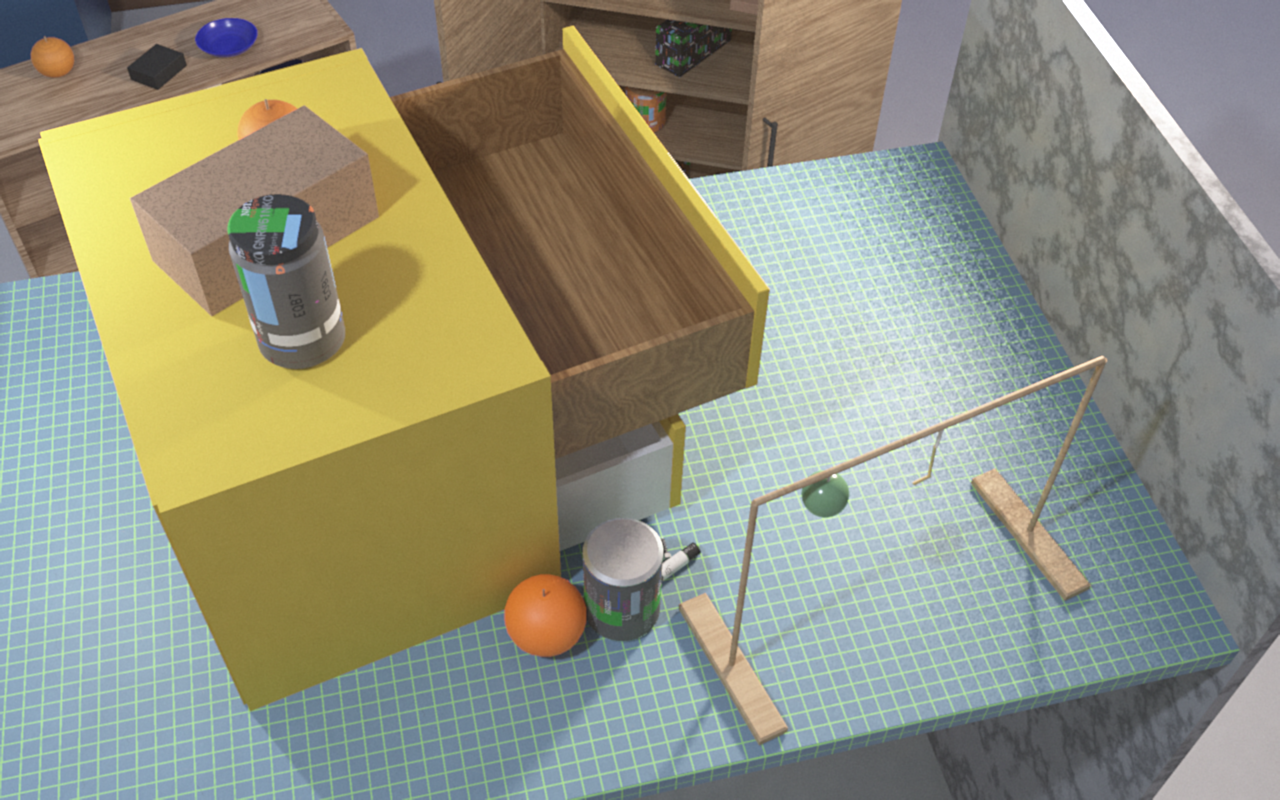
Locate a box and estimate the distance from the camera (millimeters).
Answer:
(244, 174), 1129 millimeters

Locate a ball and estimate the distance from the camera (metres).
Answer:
(826,496), 1.100 metres

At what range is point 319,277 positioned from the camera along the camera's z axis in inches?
40.57

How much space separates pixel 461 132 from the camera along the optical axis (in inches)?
57.03

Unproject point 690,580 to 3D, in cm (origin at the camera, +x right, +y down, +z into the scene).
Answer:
(5.0, 18.0, 135.0)

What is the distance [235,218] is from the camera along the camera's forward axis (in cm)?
101.0

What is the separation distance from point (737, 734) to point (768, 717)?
33 millimetres

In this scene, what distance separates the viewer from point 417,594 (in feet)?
4.054

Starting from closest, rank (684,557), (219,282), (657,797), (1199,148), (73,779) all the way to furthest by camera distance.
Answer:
(219,282) < (73,779) < (684,557) < (657,797) < (1199,148)

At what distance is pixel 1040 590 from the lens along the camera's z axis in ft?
4.427

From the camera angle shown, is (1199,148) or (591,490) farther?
(1199,148)

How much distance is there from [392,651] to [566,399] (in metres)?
0.317

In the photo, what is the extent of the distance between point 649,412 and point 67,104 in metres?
1.402

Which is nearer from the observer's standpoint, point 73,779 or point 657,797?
point 73,779

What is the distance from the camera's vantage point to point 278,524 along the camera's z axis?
107.3 centimetres

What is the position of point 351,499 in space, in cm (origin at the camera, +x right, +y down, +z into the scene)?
(-23.3, 8.0, 109.2)

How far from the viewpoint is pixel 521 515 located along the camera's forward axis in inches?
47.98

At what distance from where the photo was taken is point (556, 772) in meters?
1.219

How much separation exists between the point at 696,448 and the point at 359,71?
520mm
